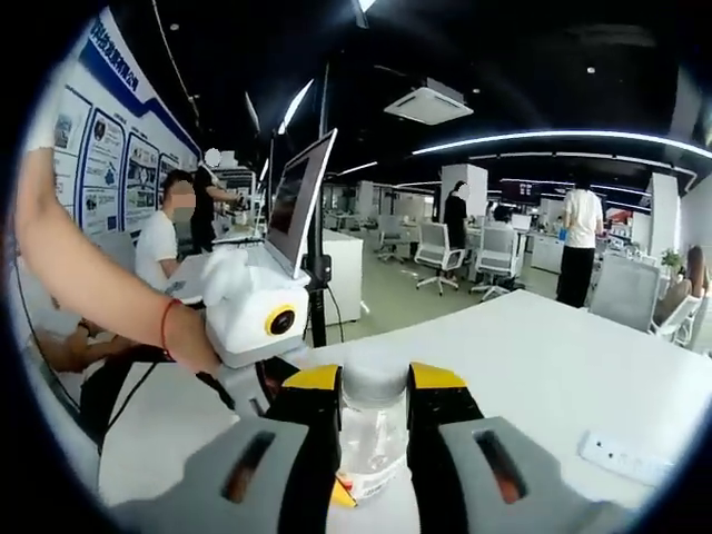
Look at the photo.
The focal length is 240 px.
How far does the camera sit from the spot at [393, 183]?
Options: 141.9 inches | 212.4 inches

212.4 inches

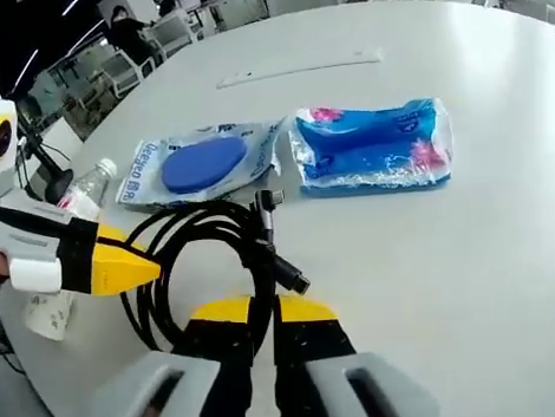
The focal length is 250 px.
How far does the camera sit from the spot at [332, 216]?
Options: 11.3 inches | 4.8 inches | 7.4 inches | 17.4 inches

7.4 inches

